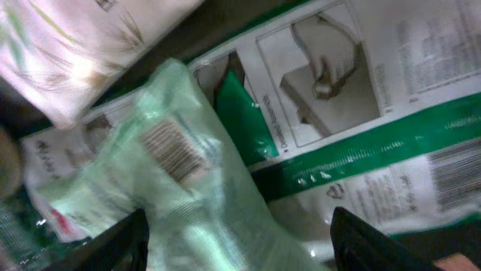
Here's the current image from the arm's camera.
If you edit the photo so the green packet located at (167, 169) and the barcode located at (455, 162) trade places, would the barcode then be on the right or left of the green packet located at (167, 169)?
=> left
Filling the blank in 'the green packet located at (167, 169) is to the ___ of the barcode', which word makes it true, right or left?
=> left
